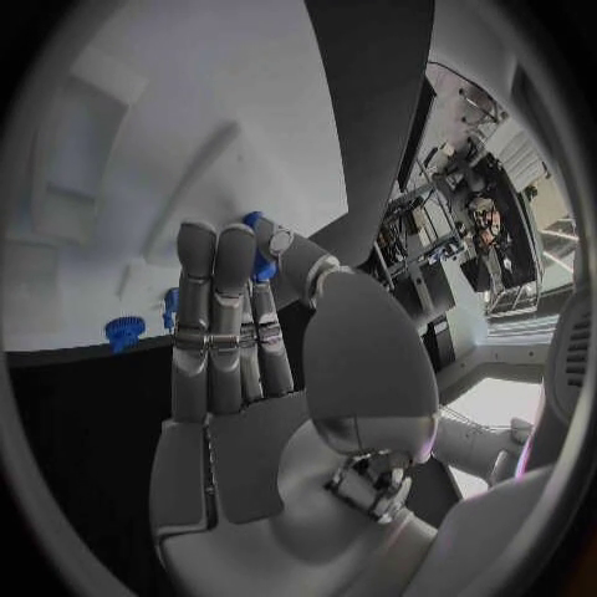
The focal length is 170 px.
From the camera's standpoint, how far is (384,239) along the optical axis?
44.20 inches

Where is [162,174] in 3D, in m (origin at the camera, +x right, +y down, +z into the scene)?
(-0.070, -0.053, 0.064)

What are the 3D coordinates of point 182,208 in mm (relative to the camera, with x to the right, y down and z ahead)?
(-71, -46, 88)

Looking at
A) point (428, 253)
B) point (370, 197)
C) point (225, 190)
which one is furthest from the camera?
point (428, 253)

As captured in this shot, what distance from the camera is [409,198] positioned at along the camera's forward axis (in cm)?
90.7

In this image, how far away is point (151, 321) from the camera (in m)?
0.208

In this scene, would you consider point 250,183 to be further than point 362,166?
No

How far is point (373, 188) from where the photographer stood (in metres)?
0.174

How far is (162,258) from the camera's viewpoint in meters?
0.114

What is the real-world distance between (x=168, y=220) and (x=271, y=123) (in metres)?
0.081

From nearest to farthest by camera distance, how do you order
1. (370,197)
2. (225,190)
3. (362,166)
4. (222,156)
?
(222,156) < (225,190) < (362,166) < (370,197)

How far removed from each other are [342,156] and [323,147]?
0.026 m

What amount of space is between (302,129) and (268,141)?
0.022 meters

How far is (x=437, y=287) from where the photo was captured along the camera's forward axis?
0.922 metres

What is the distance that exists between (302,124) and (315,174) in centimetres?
4.3

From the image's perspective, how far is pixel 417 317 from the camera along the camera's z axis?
998mm

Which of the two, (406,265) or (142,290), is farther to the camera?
(406,265)

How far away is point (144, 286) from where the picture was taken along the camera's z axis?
0.132 metres

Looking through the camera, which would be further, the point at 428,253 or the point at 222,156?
the point at 428,253

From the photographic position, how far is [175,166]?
0.065 meters

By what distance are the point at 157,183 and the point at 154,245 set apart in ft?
0.160

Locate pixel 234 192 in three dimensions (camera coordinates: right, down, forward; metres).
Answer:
(-0.039, -0.057, 0.101)
